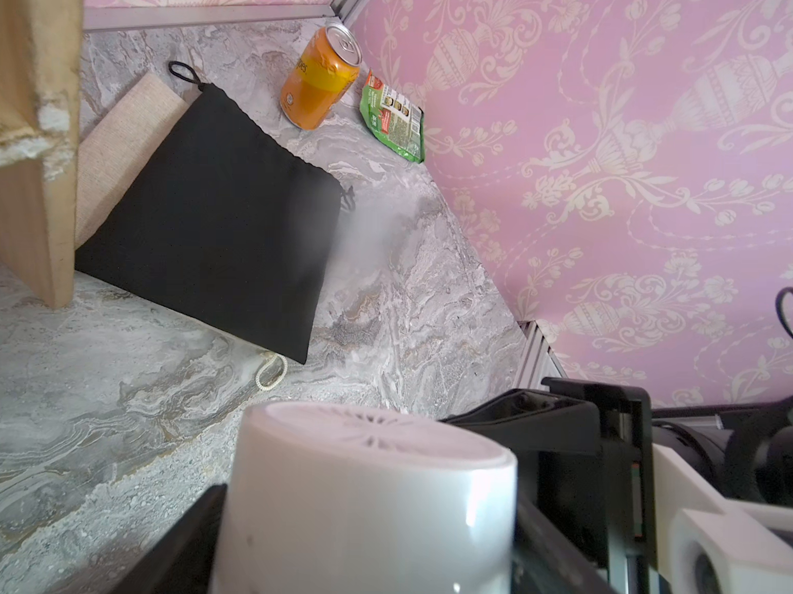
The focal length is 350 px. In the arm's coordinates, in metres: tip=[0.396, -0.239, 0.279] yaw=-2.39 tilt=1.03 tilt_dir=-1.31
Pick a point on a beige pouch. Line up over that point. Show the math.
Beige pouch: at (119, 146)
Where the gripper would land: (360, 497)
Error right in the picture ≈ -0.091 m
Error up in the picture ≈ 0.264 m
Picture right, in the arm's axes = (cos(yaw), sin(yaw)) = (cos(-2.39), sin(-2.39)) = (-0.731, -0.683)
Picture up, in the arm's axes = (-sin(yaw), cos(yaw)) = (0.683, -0.731)
Move = error right × picture right + error up × picture up = -0.091 × (-0.731, -0.683) + 0.264 × (0.683, -0.731) = (0.247, -0.131) m
Target = tip + move = (0.396, -0.239) + (0.247, -0.131) = (0.643, -0.370) m
Length of the move = √(0.247² + (-0.131)²) = 0.280 m
Lined up to begin with (within 0.02 m)? 0.280 ≥ 0.02, so no
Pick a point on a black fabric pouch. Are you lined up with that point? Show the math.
Black fabric pouch: at (215, 238)
Where the gripper would land: (360, 497)
Error right in the picture ≈ 0.005 m, ignoring height (the point only appears left of the landing spot because of the viewpoint)
Error up in the picture ≈ 0.200 m
Picture right, in the arm's axes = (cos(yaw), sin(yaw)) = (cos(-2.39), sin(-2.39)) = (-0.731, -0.683)
Picture up, in the arm's axes = (-sin(yaw), cos(yaw)) = (0.683, -0.731)
Move = error right × picture right + error up × picture up = 0.005 × (-0.731, -0.683) + 0.200 × (0.683, -0.731) = (0.133, -0.150) m
Target = tip + move = (0.396, -0.239) + (0.133, -0.150) = (0.529, -0.389) m
Length of the move = √(0.133² + (-0.150)²) = 0.200 m
Lined up (within 0.02 m)? 0.200 ≥ 0.02, so no
